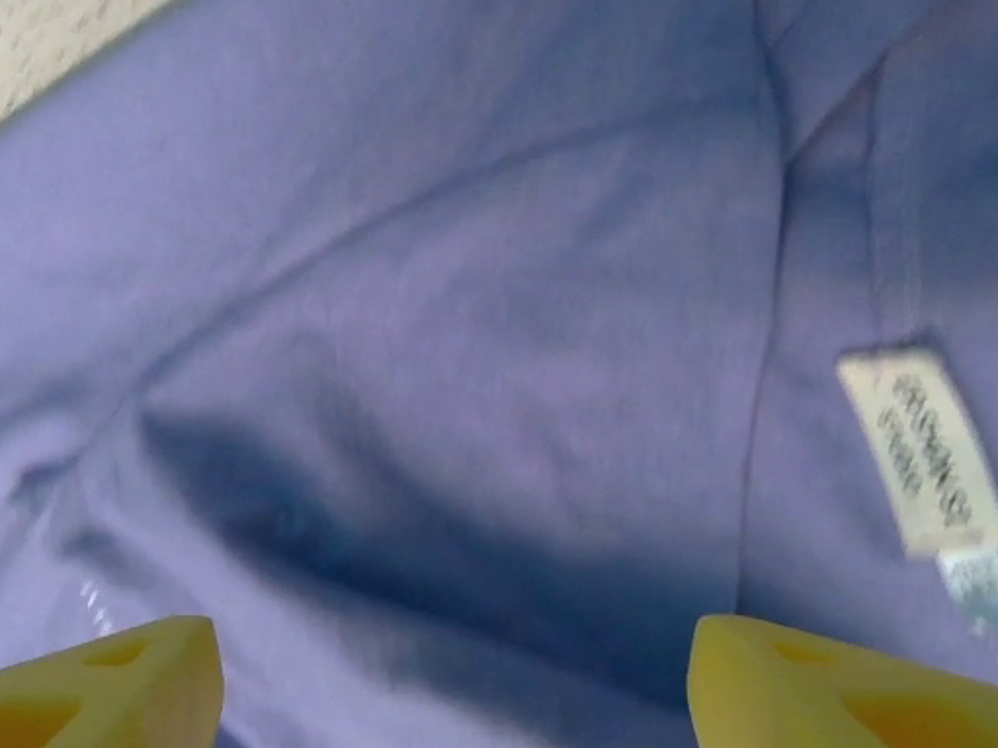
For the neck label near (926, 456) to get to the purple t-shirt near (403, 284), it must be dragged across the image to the left.
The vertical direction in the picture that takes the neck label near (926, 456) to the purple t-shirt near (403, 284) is up.
